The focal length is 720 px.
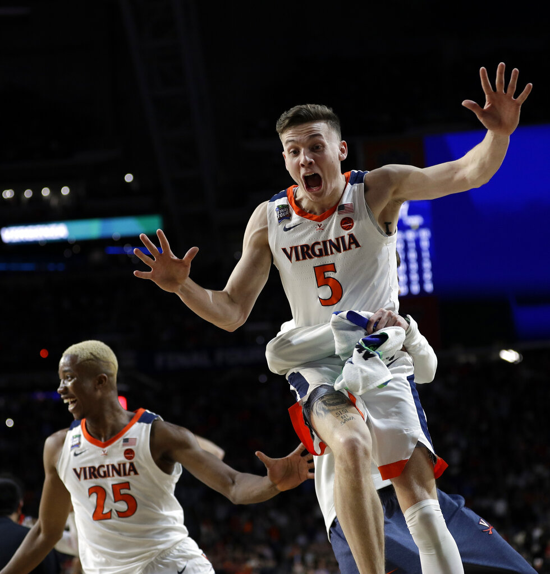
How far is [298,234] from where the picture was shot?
3.87 meters

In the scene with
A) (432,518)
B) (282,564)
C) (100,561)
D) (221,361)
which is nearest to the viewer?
(432,518)

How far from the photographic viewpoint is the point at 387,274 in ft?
12.5

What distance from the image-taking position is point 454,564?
3297 mm

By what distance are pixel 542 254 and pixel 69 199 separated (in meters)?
16.3

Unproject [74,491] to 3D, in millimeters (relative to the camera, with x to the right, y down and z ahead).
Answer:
(-1276, 1304, 4547)

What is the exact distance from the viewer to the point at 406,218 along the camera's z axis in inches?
567

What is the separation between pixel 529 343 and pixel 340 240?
494 inches

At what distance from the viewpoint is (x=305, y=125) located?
378 cm

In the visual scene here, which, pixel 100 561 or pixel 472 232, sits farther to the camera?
pixel 472 232

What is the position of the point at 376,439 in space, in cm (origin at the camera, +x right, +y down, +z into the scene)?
(49, 74, 347)

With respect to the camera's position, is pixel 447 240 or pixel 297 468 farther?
pixel 447 240

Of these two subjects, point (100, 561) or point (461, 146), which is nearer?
point (100, 561)

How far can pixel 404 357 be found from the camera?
147 inches

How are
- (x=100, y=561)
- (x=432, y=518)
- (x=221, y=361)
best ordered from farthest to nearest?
(x=221, y=361) → (x=100, y=561) → (x=432, y=518)

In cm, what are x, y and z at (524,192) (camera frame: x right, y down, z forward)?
(506, -192, 1449)

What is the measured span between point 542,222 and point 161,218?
12.1 metres

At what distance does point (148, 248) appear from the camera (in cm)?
351

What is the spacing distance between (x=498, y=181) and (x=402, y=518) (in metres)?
11.5

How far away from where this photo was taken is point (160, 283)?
357cm

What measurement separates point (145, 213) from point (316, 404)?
19.7 m

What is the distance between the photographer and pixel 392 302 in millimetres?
3807

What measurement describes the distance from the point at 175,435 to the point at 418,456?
1.65 m
